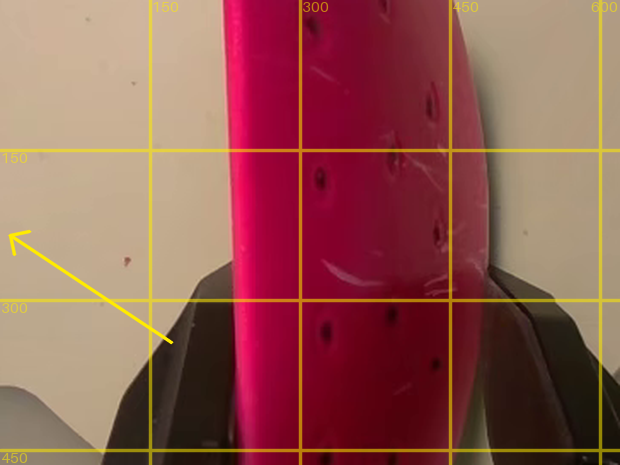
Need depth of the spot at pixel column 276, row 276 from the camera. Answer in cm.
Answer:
7.3 cm.
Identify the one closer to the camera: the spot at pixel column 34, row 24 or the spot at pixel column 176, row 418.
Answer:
The spot at pixel column 176, row 418.
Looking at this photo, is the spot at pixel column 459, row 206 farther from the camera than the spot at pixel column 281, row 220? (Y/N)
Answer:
Y.
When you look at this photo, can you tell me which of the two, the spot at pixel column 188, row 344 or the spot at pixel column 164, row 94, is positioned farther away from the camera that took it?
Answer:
The spot at pixel column 164, row 94.
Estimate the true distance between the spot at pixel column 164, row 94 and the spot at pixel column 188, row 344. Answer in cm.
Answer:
6.8 cm.
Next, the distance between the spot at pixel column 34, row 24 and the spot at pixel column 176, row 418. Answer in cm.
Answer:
11.0 cm.
